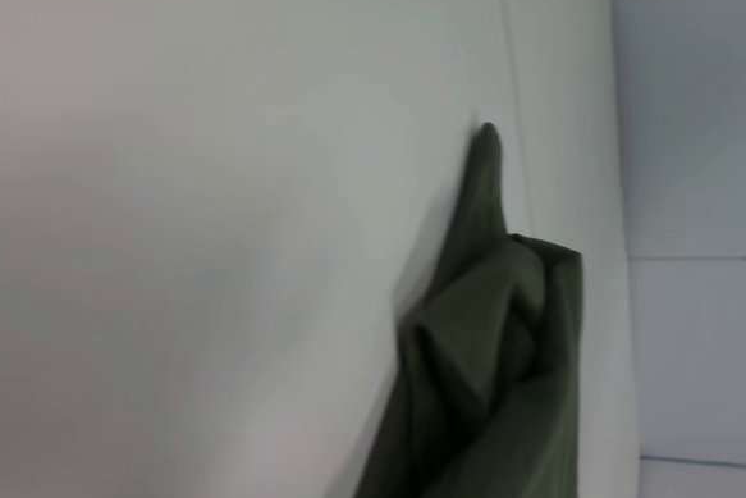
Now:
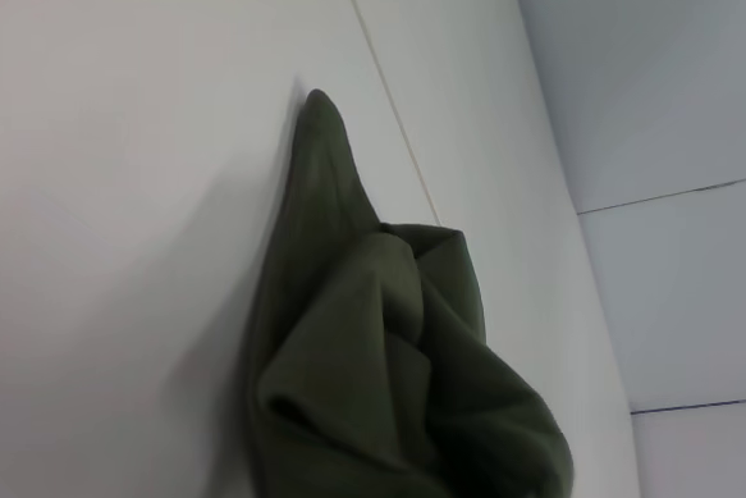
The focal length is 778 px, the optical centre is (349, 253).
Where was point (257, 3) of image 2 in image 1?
[462, 53]
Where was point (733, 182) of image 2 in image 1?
out of view
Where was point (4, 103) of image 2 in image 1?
[355, 116]
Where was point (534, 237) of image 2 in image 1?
[593, 272]
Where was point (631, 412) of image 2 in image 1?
[640, 456]
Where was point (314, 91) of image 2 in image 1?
[486, 123]
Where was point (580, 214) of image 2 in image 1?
[630, 260]
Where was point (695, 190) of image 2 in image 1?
[741, 259]
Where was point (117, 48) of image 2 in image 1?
[399, 84]
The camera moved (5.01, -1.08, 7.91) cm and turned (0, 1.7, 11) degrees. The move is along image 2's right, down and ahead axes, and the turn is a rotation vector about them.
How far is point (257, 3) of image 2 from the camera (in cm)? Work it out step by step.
Same point in image 1: (462, 53)
Lens distortion: small
Corrected for the turn = (462, 53) rotated by (0, -1.7, -11) degrees = (399, 38)
Disparity in x = 399 − 257 = 142 px
Pixels from centre = 399 − 349 = 50 px
Depth = (focal length × move right − pixels from centre × move ahead) / disparity = (778 × 5.01 − 50 × 7.91) / 142 = (3897.78 − 395.5) / 142 = 3502.28 / 142 = 24.7 cm
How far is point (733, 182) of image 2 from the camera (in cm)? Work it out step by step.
Same point in image 1: out of view, so can't triangulate
Depth ≈ 97.6 cm
